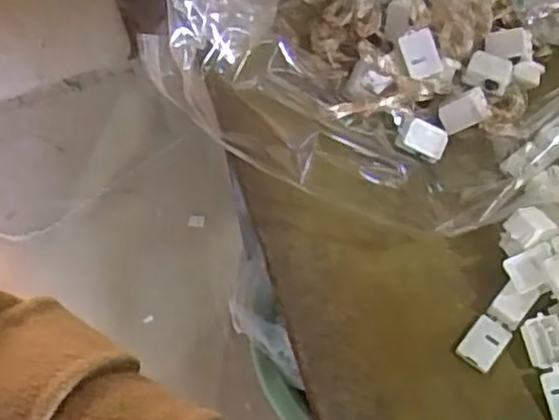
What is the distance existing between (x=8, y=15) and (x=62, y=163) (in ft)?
0.88

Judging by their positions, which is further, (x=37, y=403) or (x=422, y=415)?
(x=422, y=415)

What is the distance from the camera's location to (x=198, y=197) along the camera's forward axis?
3.911 ft

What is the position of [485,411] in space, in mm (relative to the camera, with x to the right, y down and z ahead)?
(103, 101, 349)

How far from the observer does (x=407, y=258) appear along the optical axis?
394 millimetres

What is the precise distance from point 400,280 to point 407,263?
1.1 centimetres

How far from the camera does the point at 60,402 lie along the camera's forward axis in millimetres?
258

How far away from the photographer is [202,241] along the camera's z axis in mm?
1196

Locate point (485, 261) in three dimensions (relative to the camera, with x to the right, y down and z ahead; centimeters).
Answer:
(11.4, 2.9, 38.8)

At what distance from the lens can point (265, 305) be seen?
0.94 metres

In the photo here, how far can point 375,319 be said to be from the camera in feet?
1.24

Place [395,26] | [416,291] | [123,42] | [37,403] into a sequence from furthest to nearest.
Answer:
[123,42] → [395,26] → [416,291] → [37,403]

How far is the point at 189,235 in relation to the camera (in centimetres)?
120.0

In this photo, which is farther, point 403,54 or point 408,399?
point 403,54

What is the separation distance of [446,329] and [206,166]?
0.84m

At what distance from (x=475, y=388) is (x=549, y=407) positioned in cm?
3.6

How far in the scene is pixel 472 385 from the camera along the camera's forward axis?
1.172ft

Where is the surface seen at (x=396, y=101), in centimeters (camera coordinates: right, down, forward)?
(6.0, -5.5, 36.0)

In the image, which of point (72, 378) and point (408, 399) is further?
point (408, 399)

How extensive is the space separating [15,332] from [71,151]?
3.484ft

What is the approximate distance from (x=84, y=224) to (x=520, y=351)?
995 millimetres

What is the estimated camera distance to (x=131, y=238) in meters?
1.23

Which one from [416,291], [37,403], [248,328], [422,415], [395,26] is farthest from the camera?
[248,328]
